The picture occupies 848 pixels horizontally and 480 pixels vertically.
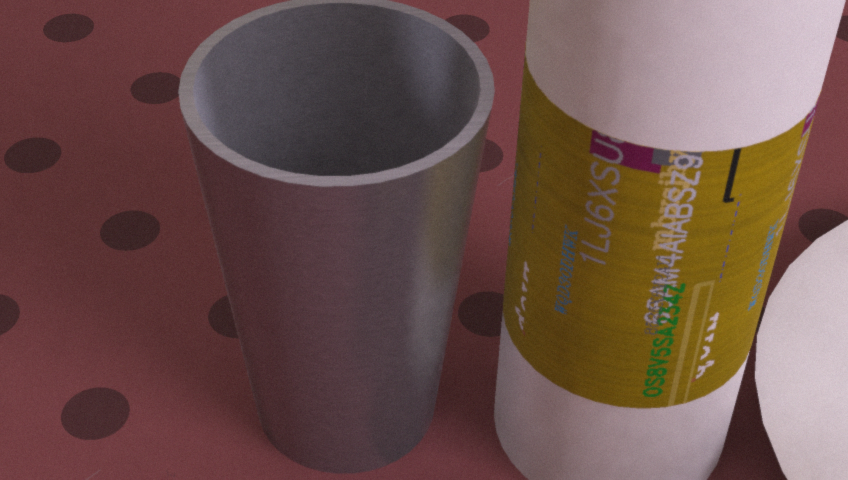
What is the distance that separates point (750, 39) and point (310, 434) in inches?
5.87

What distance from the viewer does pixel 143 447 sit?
34.7 centimetres

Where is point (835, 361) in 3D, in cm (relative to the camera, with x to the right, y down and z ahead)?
(10.8, 3.2, 35.8)

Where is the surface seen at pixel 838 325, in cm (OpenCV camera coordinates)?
(11.1, 2.3, 36.6)

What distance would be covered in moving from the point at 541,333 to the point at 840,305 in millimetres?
108

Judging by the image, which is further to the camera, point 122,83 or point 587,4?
point 122,83

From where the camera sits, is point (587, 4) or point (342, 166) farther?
point (342, 166)

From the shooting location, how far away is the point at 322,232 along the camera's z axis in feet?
0.90

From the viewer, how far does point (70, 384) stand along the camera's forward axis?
362 mm

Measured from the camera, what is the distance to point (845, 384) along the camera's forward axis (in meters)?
0.35

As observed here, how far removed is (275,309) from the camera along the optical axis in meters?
0.30

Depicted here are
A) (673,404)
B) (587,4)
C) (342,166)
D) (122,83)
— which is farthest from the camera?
(122,83)

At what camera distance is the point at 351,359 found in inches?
12.07

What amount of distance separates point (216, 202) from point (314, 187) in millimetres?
30

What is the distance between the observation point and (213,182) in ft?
0.92

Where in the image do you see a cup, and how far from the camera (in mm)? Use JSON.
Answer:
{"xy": [339, 245], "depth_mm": 277}

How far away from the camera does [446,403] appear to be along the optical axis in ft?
1.18

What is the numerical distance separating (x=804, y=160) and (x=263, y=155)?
194mm
